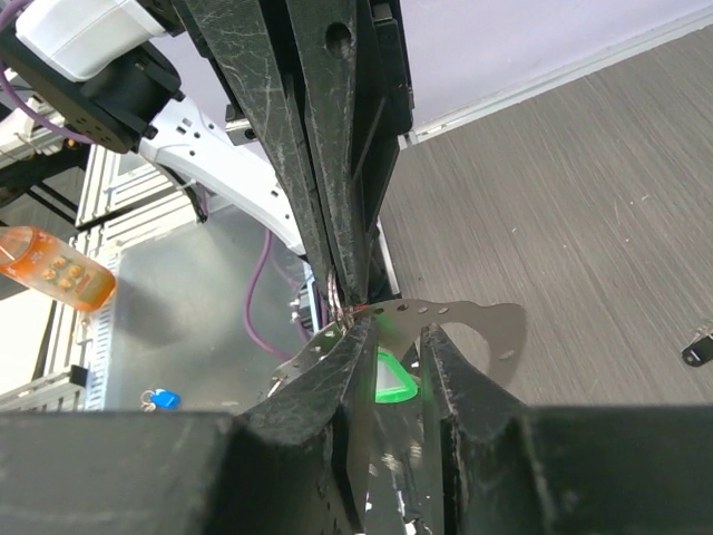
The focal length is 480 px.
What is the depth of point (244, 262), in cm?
74.9
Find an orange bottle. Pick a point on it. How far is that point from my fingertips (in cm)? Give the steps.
Where the fingertips would meet: at (396, 332), depth ~ 14.9 cm
Orange bottle: at (29, 255), depth ~ 67.2 cm
Ahead = object depth - fingertip depth = 67.2 - 14.9 = 52.3 cm
Right of the fingertips ~ -52.9 cm
Down from the fingertips ~ -4.3 cm
Total distance = sqrt(ahead**2 + right**2 + down**2) = sqrt(52.3**2 + (-52.9)**2 + (-4.3)**2) = 74.5 cm
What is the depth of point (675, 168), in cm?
61.0
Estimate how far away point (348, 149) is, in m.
0.148
